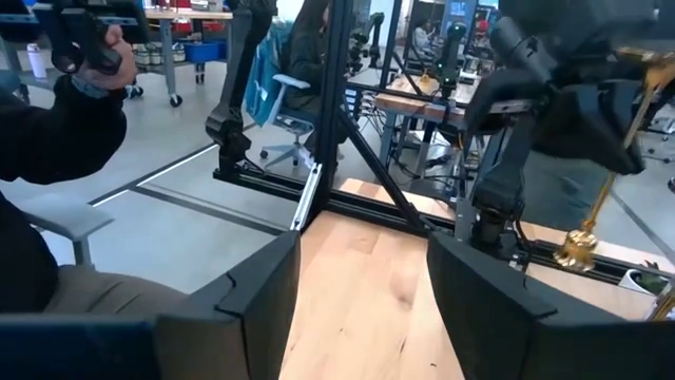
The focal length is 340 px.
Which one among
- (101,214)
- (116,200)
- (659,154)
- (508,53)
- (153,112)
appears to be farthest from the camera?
(659,154)

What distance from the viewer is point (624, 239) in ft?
7.804

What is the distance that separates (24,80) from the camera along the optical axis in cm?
275.9

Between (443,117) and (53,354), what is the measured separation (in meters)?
1.893

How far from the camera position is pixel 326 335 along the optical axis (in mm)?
478

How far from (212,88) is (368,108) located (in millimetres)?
3330

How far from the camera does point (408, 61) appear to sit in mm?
2296

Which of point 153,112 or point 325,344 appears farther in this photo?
point 153,112

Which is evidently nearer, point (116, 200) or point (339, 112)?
point (339, 112)

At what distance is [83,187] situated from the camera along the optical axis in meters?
2.187

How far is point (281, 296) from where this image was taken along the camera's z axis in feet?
0.267

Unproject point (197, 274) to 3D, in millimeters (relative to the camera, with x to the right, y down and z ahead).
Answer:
(-657, 413, 1626)

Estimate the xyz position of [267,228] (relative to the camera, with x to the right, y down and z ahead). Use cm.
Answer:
(-40.3, 23.8, 202.1)

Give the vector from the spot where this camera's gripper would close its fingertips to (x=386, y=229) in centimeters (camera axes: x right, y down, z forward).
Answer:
(9.8, 7.0, 62.2)

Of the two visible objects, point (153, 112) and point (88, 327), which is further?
point (153, 112)

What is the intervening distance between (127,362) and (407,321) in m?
0.530

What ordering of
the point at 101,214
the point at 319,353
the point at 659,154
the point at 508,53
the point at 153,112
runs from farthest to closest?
the point at 659,154 > the point at 153,112 > the point at 101,214 > the point at 319,353 > the point at 508,53

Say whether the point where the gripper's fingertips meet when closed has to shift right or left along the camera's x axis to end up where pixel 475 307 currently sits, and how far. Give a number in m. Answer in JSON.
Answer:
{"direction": "right", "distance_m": 0.021}

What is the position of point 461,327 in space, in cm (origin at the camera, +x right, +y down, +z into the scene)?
(3.1, 3.5, 8.5)

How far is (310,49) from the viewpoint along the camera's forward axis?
220.2 cm

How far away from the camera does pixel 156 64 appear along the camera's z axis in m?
3.583

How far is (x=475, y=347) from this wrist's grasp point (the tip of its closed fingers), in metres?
0.042

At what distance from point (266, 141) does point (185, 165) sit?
2.606ft

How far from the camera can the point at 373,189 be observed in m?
0.867

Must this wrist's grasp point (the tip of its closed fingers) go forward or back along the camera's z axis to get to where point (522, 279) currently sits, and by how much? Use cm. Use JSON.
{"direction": "back", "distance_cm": 3.6}

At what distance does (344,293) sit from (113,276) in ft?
1.701

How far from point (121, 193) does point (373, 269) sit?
2.134 metres
